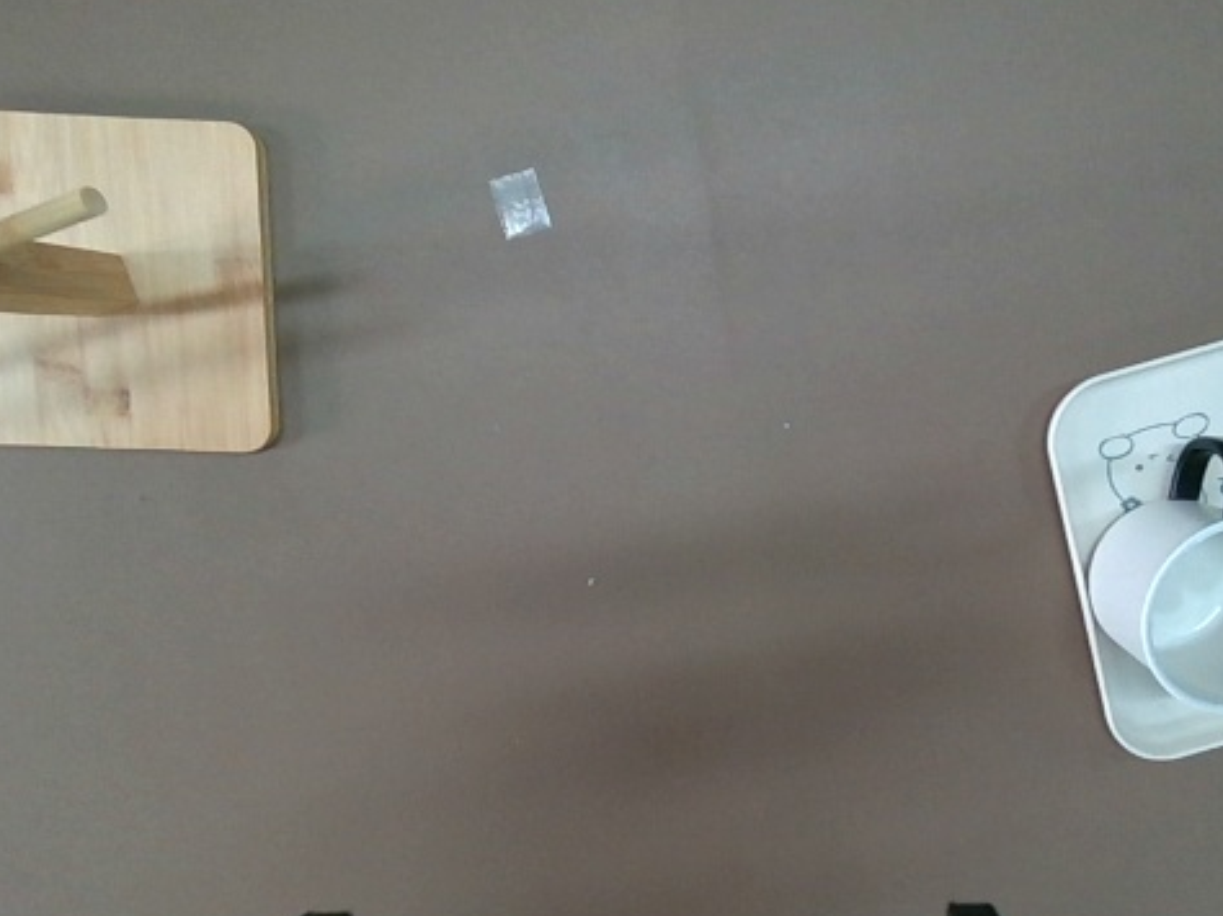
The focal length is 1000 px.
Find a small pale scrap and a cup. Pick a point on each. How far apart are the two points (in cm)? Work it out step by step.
Small pale scrap: pixel (519, 199), depth ~ 49.3 cm
Cup: pixel (1219, 599), depth ~ 54.2 cm
Difference across the image ~ 42.1 cm
Depth difference = 54.2 - 49.3 = 4.9 cm
Total distance = sqrt(difference across the image**2 + depth difference**2) = sqrt(42.1**2 + 4.9**2) = 42.4 cm
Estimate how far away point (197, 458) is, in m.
0.515
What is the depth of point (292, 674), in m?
0.540
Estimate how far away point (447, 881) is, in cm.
56.6
